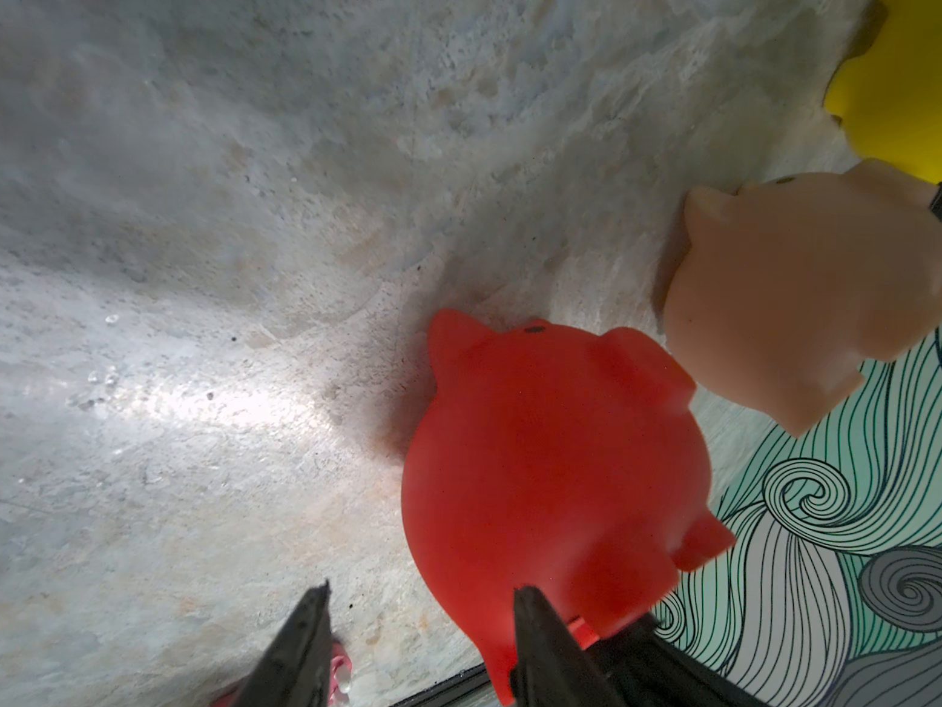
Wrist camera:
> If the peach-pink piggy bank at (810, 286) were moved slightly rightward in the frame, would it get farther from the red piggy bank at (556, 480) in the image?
yes
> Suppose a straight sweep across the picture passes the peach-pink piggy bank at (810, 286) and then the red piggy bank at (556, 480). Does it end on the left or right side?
left
